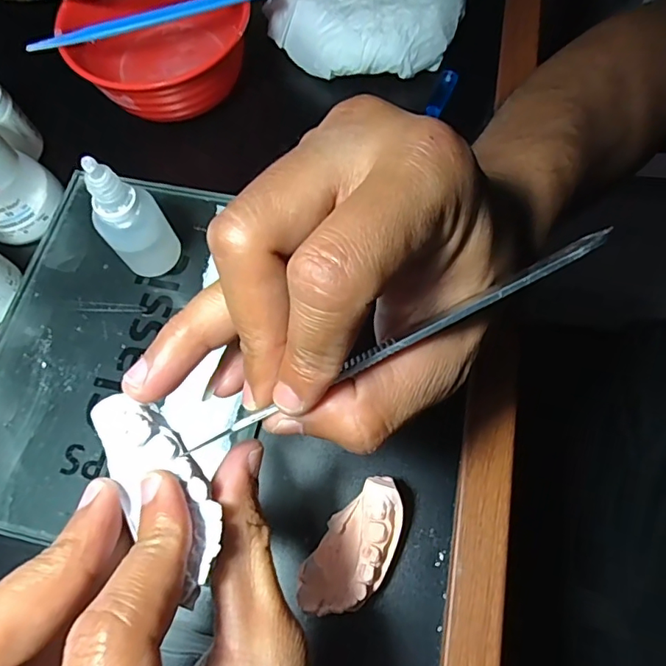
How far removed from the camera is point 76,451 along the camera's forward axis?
0.845 feet

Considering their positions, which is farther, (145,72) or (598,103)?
(145,72)

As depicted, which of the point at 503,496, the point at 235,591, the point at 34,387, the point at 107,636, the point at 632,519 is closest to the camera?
the point at 107,636

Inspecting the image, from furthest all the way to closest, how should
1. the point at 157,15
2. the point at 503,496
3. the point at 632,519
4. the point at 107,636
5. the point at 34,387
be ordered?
the point at 632,519, the point at 157,15, the point at 34,387, the point at 503,496, the point at 107,636

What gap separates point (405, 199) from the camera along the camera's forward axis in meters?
0.122

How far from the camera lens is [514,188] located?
19.7 cm

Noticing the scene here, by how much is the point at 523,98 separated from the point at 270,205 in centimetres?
17.5

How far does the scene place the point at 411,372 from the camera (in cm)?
15.4

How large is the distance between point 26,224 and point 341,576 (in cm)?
25.5

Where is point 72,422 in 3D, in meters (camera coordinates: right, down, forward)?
(-0.130, 0.045, 0.261)

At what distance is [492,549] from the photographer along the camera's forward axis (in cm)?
23.0

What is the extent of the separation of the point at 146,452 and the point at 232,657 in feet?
0.199

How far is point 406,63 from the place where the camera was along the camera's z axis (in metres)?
0.321

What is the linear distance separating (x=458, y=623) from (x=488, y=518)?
46 mm

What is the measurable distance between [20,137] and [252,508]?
28.0 centimetres

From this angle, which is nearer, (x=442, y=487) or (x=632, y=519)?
(x=442, y=487)

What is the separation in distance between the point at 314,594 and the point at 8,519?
151 millimetres

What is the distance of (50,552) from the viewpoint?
129 millimetres

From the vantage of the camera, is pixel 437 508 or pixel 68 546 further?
pixel 437 508

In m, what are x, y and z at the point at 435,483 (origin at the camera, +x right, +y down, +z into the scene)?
(0.049, 0.072, 0.244)

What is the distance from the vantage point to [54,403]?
0.866ft

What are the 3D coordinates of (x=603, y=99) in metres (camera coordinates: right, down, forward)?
(0.128, -0.110, 0.242)

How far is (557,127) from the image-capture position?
223mm
